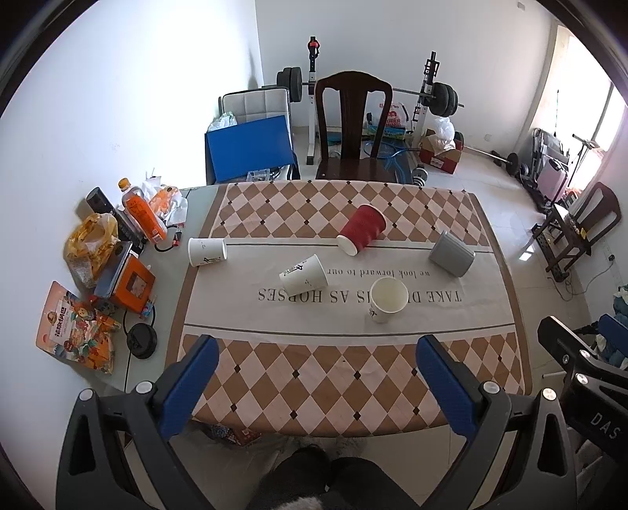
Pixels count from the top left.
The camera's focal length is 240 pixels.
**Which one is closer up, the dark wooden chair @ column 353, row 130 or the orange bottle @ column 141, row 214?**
Looks like the orange bottle.

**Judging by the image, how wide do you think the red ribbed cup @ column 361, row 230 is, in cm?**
Looks like 7.9 centimetres.

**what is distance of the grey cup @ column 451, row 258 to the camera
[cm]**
Depth: 52.3 centimetres.

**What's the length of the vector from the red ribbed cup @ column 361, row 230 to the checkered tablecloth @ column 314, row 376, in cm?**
Somewhere around 34.6 centimetres.

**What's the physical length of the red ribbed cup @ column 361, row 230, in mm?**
It comes to about 131 millimetres.

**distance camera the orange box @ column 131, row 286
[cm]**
Its depth is about 46.9 centimetres.

